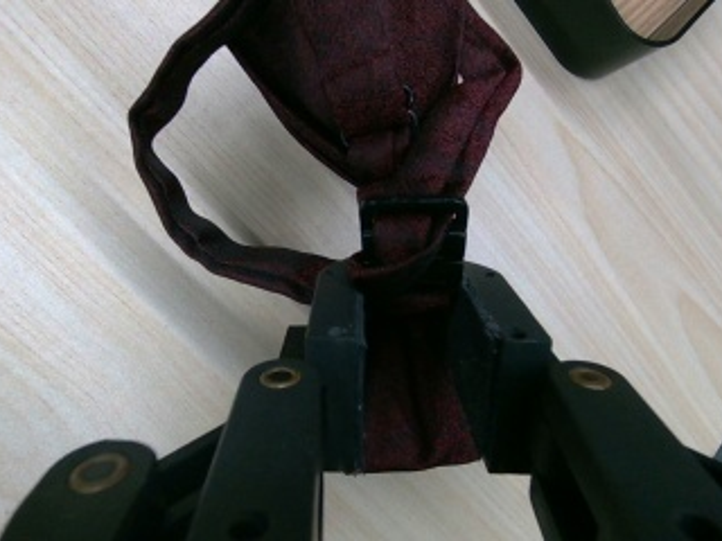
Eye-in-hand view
[INFO] depth reading for the spot at pixel column 425, row 355: 0.101 m
[INFO] the spot at pixel column 319, row 395 or the black slide buckle at column 411, row 231 in front: the spot at pixel column 319, row 395
